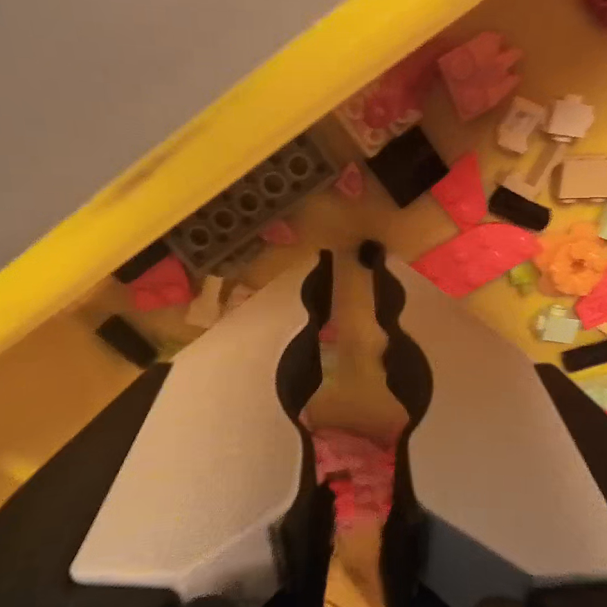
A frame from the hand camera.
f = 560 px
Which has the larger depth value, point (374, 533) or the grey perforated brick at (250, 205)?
point (374, 533)
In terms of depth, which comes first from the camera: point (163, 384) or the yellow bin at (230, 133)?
yellow bin at (230, 133)
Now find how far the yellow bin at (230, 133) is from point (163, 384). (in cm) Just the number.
5.7
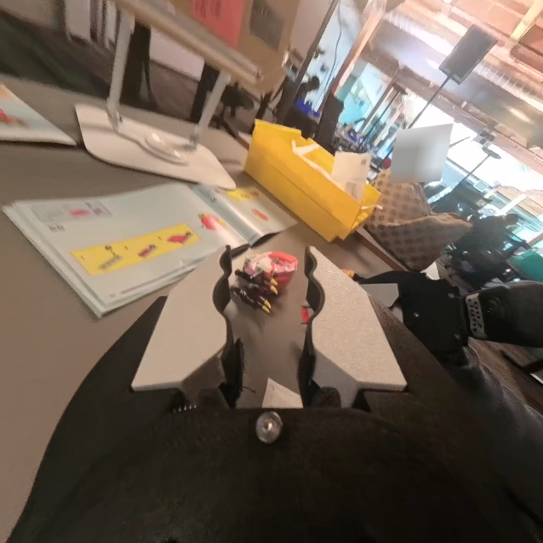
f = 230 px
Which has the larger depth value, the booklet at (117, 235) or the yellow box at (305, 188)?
yellow box
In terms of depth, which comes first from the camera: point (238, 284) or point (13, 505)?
point (13, 505)
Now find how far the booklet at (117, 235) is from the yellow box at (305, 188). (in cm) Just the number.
35.2
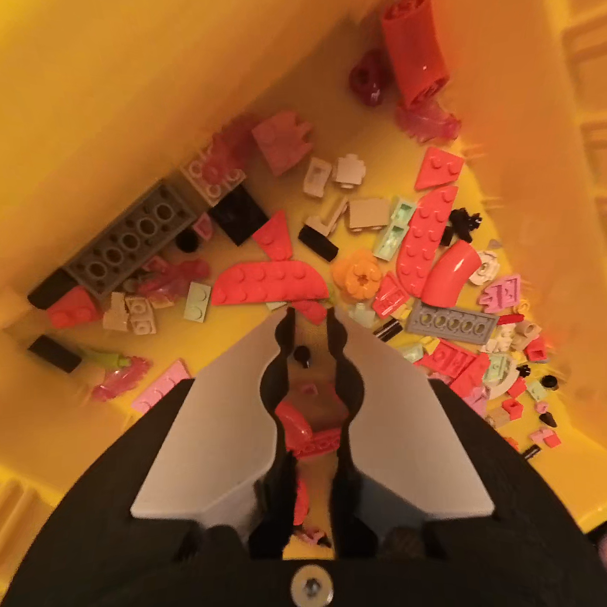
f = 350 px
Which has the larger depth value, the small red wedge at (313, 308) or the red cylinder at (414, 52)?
small red wedge
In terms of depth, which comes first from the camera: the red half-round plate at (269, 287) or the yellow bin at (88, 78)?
yellow bin
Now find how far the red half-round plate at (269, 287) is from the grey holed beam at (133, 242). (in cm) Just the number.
5.1
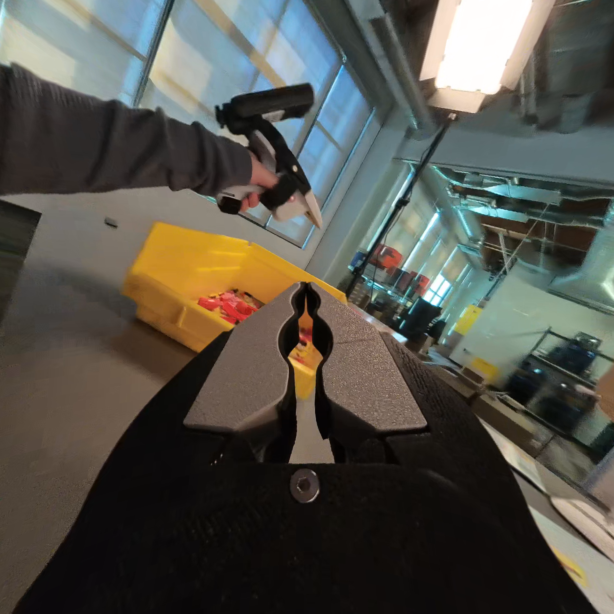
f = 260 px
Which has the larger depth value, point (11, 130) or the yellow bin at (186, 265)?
yellow bin at (186, 265)
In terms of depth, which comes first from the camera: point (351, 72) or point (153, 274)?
point (153, 274)
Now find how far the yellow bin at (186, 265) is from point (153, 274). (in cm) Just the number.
5.3
